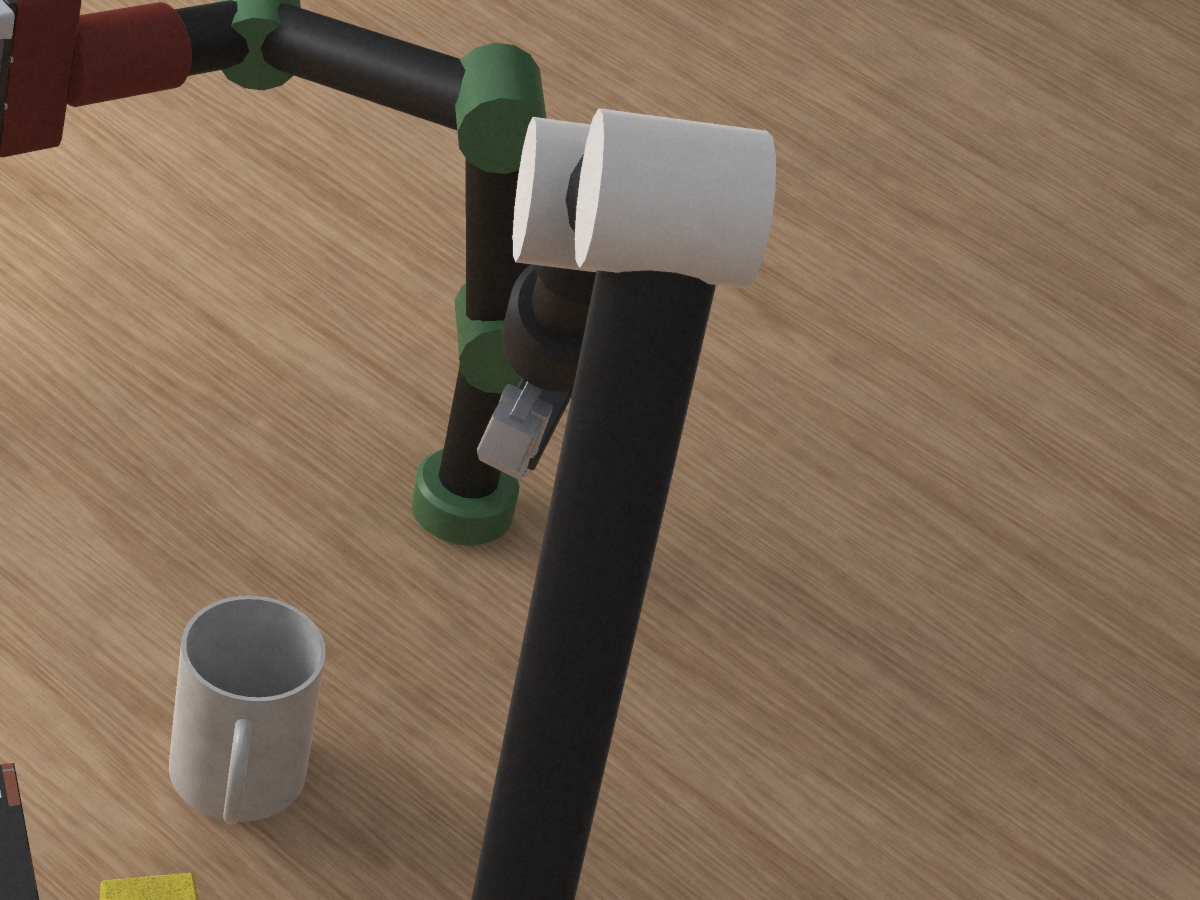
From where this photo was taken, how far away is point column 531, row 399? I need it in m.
1.33 meters
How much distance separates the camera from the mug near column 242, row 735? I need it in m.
1.43 meters
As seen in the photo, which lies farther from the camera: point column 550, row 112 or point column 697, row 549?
Point column 550, row 112
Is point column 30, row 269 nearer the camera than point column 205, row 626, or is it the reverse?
Point column 205, row 626
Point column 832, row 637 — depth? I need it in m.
1.73 meters
